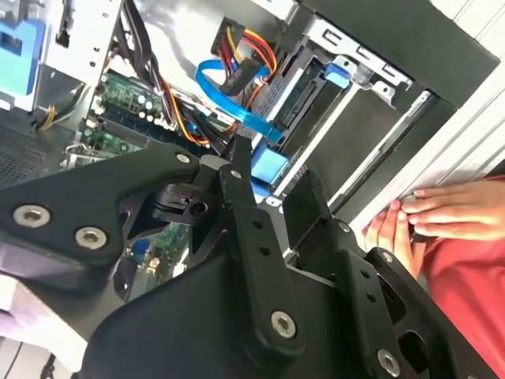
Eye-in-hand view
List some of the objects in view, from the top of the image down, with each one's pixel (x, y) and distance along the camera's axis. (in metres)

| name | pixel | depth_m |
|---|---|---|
| black power connector | [237, 30] | 0.202 |
| black power connector | [246, 71] | 0.176 |
| green circuit board | [129, 95] | 0.349 |
| green circuit board | [96, 140] | 0.377 |
| green circuit board | [170, 243] | 0.486 |

